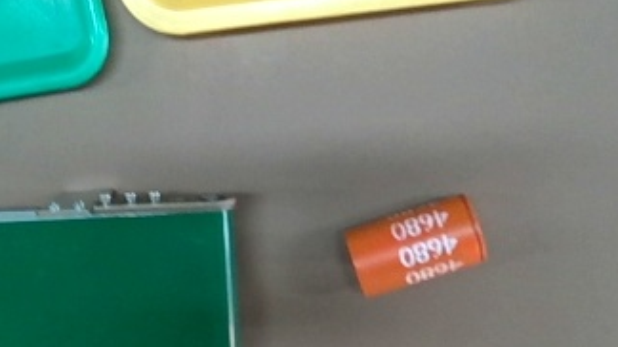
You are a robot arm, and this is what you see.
**Question:** How broad is the orange cylinder near x=405, y=248 in centimeters? Return JSON.
**Answer:** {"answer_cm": 4.5}

**Question:** What is the longest measurement of the orange cylinder near x=405, y=248 in centimeters? Return JSON.
**Answer:** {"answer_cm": 8.0}

**Question:** i need the depth for the orange cylinder near x=405, y=248
Give it in centimeters. Return JSON.
**Answer:** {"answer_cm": 45.1}

